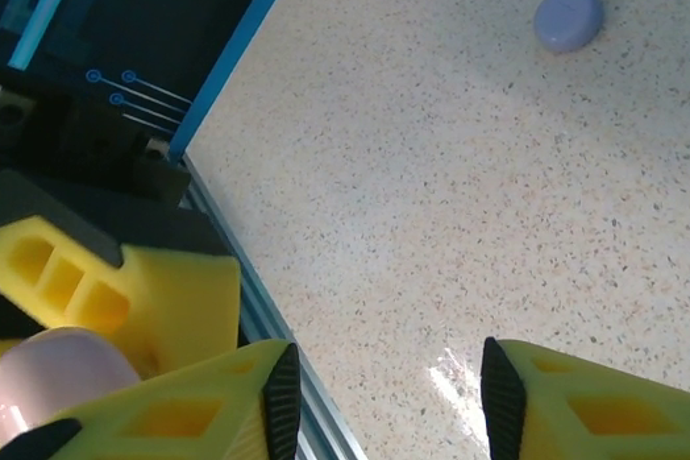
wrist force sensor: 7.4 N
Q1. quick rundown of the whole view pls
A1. Yellow gripper fingers with dark ridged pads reach in from the bottom over a pale speckled surface, with nothing held between the tips. A small rounded lavender object sits at the top right. On the left there's a dark panel with a blue edge, a metal rail, more yellow and black parts, and a smooth pale pink rounded object.

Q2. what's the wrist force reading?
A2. The wrist force sensor reads 7.4 N.

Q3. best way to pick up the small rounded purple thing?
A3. Gentle pinch from the sides.

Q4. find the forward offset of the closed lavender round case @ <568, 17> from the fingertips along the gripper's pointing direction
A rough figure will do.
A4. 12 inches.

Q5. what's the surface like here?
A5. Pale, speckled, slightly shiny countertop.

